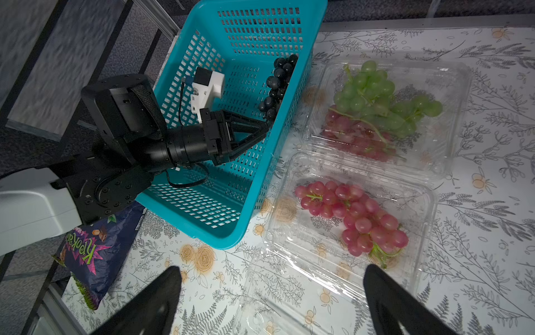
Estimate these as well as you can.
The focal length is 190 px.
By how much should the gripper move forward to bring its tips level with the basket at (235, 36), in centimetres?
about 39.2 cm

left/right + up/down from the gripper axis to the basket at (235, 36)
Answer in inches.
left 2.9 in and up 5.6 in

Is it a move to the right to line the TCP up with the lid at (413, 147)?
yes

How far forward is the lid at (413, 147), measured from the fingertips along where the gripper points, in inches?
about 7.5 in

